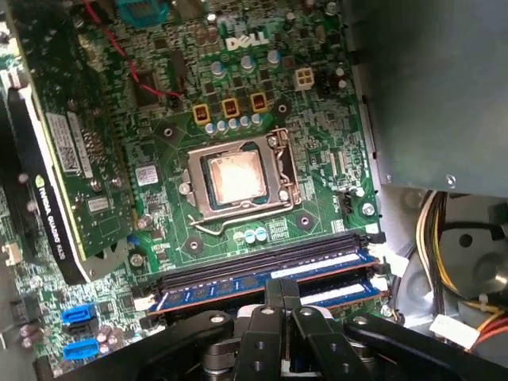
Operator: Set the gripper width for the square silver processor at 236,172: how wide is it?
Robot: 3.2 cm
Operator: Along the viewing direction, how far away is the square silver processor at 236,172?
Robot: 20.0 cm
